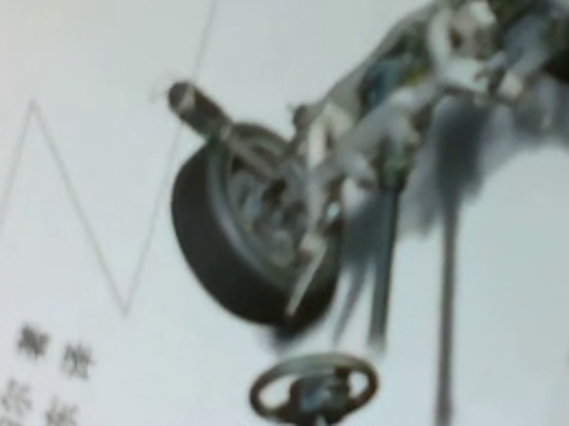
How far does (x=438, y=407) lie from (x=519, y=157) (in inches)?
1.09

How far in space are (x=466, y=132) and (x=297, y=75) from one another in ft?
0.067

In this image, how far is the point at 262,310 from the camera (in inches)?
5.79

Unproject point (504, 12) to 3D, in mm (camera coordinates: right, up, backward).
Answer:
(23, 21, -137)

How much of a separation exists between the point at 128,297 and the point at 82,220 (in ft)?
0.035

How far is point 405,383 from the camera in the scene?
0.459ft

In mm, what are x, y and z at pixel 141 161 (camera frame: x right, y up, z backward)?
(-16, 6, -154)

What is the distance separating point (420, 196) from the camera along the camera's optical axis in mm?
140

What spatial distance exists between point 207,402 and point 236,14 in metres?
0.043

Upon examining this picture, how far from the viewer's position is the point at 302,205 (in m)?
0.146

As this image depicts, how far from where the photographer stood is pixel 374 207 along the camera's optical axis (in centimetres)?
14.2

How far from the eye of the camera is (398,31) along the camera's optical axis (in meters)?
0.142

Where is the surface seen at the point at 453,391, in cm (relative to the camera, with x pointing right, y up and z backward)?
(1.8, -1.9, -13.8)

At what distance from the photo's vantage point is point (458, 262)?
138 millimetres

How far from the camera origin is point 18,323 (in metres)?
0.160

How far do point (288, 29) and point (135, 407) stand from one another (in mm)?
46

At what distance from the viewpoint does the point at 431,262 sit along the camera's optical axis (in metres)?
0.139

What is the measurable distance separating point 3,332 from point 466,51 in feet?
0.211
